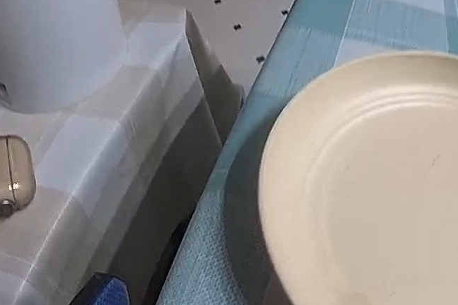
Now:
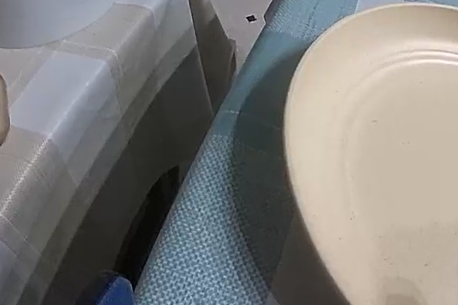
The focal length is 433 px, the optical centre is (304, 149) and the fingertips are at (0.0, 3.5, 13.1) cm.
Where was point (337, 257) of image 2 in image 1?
[307, 291]
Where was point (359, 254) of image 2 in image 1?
[329, 292]
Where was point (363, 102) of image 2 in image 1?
[335, 152]
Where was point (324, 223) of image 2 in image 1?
[297, 268]
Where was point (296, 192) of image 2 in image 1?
[271, 244]
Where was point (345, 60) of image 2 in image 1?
[319, 116]
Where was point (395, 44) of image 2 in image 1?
[367, 94]
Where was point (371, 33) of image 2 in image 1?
[343, 87]
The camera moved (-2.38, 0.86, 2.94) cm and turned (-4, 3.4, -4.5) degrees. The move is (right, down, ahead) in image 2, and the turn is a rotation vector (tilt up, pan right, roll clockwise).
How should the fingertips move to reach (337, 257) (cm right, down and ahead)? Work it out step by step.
In image 1: (307, 291)
Lens distortion: small
Corrected for the turn = (307, 291) rotated by (4, -3.4, 4.5) degrees = (272, 257)
Parallax in x = 272 - 337 = -65 px
Pixels from centre = 272 - 304 = -32 px
Depth = (focal length * move right - pixels from centre * move ahead) / parallax = (433 * (-2.38) - (-32) * 2.94) / (-65) = (-1030.54 - (-94.08)) / (-65) = -936.46 / (-65) = 14.4 cm
Right of the camera = (x - centre x) * depth / focal length = (337 - 304) * 14.4 / 433 = 1.1 cm
Down from the camera = (y - centre y) * depth / focal length = (257 - 149) * 14.4 / 433 = 3.6 cm
From the fingertips = (right, down, depth) - fingertips = (1.1, 3.6, 14.4) - (0.0, 3.5, 13.1) = (1.1, 0.1, 1.3) cm
Would closing now pinch that exact spot? maybe
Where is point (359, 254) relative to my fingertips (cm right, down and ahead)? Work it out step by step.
In image 1: (329, 292)
Lens distortion: small
Corrected for the turn = (329, 292) rotated by (4, -3.4, 4.5) degrees = (293, 260)
Parallax in x = 293 - 359 = -66 px
Pixels from centre = 293 - 304 = -11 px
Depth = (focal length * move right - pixels from centre * move ahead) / parallax = (433 * (-2.38) - (-11) * 2.94) / (-66) = (-1030.54 - (-32.34)) / (-66) = -998.2 / (-66) = 15.1 cm
Right of the camera = (x - centre x) * depth / focal length = (359 - 304) * 15.1 / 433 = 1.9 cm
Down from the camera = (y - centre y) * depth / focal length = (254 - 149) * 15.1 / 433 = 3.7 cm
From the fingertips = (right, down, depth) - fingertips = (1.9, 3.7, 15.1) - (0.0, 3.5, 13.1) = (1.9, 0.2, 2.0) cm
Would closing now pinch that exact spot? no
